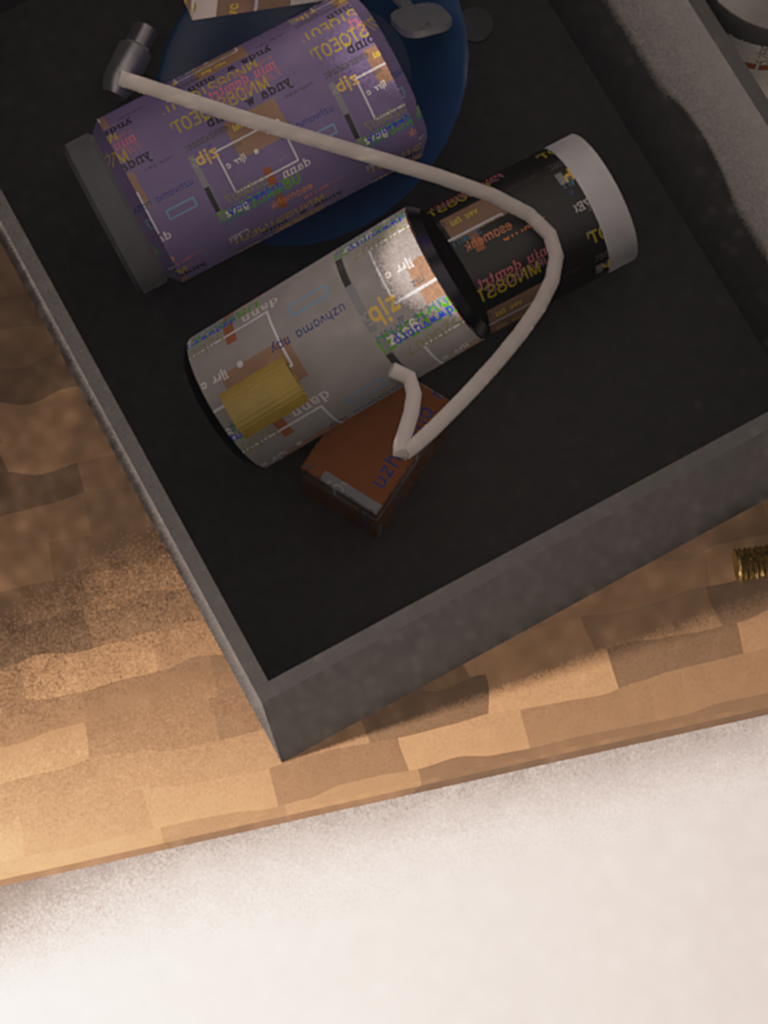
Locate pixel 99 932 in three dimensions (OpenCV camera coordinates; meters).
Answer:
(-0.212, 0.314, 1.720)

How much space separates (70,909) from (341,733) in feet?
2.40

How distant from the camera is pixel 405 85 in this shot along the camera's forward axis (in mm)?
1013

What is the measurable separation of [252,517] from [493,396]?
5.03 inches

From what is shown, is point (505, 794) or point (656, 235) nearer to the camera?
point (656, 235)

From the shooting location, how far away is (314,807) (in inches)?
41.26

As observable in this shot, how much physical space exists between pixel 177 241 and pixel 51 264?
0.384ft

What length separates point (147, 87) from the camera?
0.98m

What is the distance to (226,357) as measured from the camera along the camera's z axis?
98.8 centimetres

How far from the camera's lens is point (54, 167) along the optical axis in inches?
44.06

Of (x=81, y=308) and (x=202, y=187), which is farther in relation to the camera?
(x=81, y=308)

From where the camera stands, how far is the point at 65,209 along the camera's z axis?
1114 mm

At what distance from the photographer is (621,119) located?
112.4cm

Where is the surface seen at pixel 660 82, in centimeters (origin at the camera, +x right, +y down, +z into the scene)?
(12.5, -19.4, 104.2)

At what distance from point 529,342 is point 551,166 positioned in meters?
0.09

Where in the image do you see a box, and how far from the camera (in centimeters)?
(367, 463), 103.2 centimeters

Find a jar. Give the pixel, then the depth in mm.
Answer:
(239,176), 1006 mm

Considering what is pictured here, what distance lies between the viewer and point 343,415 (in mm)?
1001
